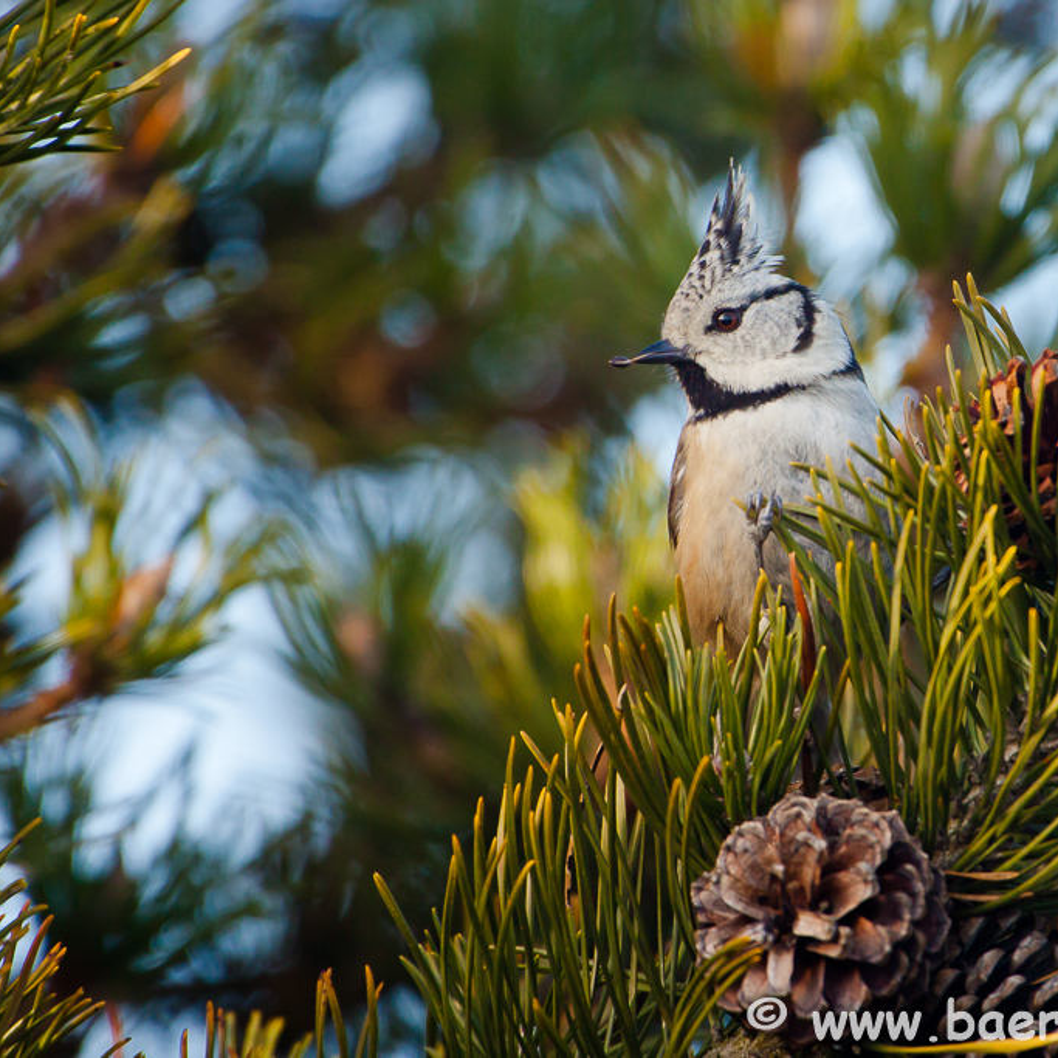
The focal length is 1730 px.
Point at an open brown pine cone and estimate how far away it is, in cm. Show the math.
Location: (824, 910)
Edge pixels: (691, 889), (945, 928)
Size in the image = sqrt((945 - 691)**2 + (928 - 889)**2) = 257 px
Physical size ~ 4.0 cm
Depth = focal length * physical size / size in the image = 1730 * 4.0 / 257 = 26.9 cm
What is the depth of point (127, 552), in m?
0.397
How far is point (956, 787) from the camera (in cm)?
28.3
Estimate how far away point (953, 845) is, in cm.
28.2
